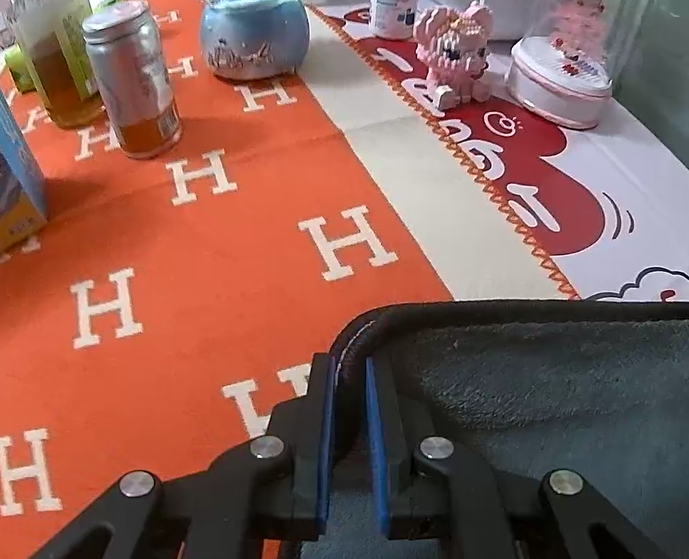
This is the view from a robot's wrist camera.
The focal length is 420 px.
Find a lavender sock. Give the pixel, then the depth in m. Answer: Not in the image
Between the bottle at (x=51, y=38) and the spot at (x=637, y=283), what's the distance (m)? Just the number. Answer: 0.480
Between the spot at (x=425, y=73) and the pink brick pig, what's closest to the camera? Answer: pink brick pig
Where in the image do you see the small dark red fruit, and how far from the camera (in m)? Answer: Not found
